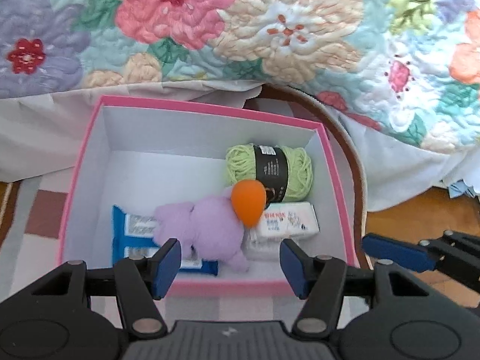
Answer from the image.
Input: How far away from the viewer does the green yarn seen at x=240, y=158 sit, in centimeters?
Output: Approximately 34.0 cm.
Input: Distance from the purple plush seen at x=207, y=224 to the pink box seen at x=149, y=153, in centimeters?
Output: Approximately 15.4 cm.
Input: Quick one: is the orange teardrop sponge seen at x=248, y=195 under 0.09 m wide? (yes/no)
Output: Yes.
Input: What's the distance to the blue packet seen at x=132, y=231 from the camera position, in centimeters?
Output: Approximately 30.5 cm.
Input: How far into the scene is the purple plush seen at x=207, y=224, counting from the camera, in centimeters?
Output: Approximately 30.6 cm.
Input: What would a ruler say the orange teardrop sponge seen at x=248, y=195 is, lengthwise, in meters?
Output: Approximately 0.054 m.
